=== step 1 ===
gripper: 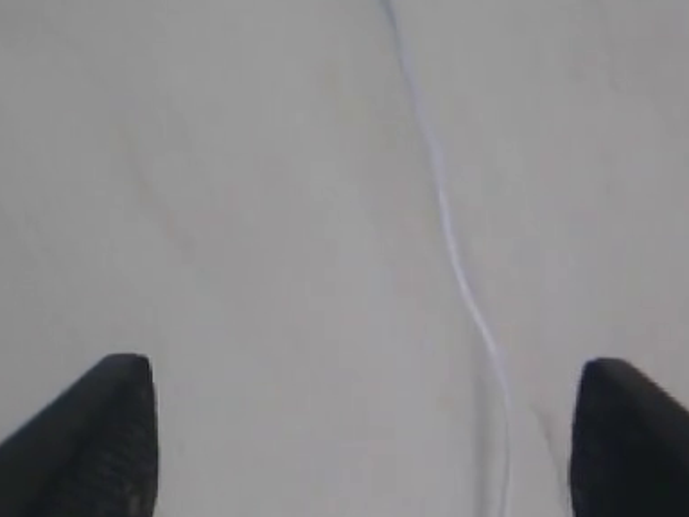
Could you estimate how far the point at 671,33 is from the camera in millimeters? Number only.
214

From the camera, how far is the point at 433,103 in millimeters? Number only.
202

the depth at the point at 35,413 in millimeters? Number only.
193

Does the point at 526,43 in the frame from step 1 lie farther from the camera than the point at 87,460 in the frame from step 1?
Yes.

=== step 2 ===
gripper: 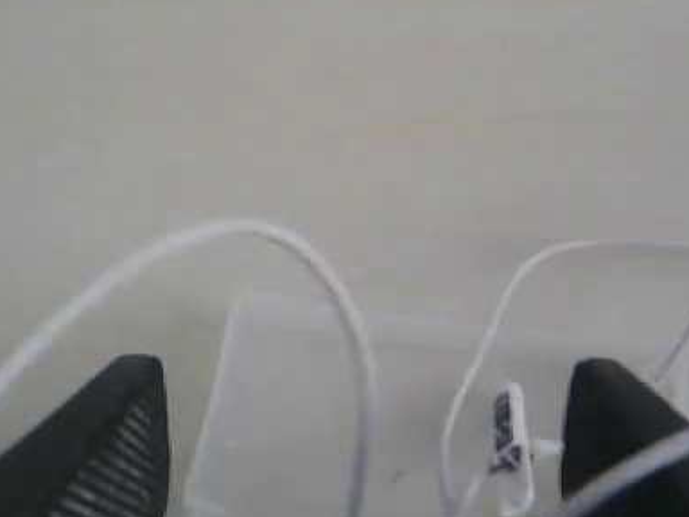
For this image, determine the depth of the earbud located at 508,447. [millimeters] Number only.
184

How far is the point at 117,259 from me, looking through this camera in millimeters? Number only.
230

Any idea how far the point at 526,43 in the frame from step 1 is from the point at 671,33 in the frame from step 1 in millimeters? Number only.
39

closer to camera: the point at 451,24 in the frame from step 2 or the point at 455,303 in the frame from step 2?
point at 455,303 in the frame from step 2

